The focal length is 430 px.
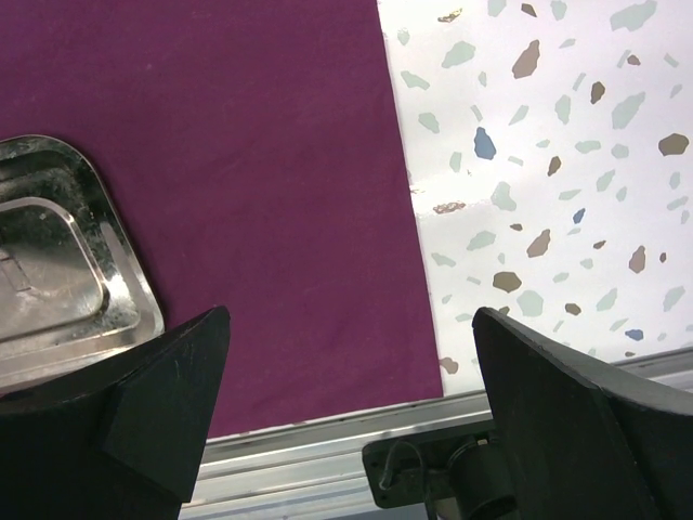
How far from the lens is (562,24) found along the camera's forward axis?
245 millimetres

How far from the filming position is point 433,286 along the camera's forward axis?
1.007ft

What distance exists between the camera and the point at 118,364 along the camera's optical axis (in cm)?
9.2

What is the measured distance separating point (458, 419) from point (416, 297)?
12.0cm

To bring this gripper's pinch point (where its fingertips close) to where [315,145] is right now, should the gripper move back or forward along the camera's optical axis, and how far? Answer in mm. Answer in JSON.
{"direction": "forward", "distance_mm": 117}

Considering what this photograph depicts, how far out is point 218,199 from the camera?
0.28m

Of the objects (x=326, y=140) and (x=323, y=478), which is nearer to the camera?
(x=326, y=140)

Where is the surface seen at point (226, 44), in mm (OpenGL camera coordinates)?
(-74, 128, -243)

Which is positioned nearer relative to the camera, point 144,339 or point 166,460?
point 166,460

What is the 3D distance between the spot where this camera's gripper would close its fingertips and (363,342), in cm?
17.6

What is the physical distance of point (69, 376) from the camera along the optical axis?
8.7cm

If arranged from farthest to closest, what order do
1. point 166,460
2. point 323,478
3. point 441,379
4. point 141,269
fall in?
point 323,478 > point 441,379 > point 141,269 > point 166,460

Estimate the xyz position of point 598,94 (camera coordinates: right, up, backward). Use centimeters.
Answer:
(15.0, 10.6, -26.0)

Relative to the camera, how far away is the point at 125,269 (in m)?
0.29

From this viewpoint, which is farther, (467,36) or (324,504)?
(324,504)

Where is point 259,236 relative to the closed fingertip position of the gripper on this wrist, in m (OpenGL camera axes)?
(-0.063, 0.038, -0.138)

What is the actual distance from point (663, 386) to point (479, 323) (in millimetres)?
67

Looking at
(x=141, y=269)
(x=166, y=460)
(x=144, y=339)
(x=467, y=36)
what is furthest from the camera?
(x=144, y=339)

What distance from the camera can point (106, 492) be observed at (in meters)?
0.08

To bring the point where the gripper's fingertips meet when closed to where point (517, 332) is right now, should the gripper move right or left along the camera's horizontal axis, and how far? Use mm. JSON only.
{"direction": "right", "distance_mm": 45}

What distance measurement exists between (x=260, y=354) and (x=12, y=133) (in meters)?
0.21

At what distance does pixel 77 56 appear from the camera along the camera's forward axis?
243 millimetres

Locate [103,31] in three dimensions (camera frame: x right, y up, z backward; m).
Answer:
(-0.143, 0.133, -0.239)

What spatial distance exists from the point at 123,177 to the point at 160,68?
2.81 inches

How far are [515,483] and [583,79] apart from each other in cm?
24.4

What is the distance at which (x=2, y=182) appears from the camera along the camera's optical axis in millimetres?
268

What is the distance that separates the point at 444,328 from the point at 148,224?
0.22 m
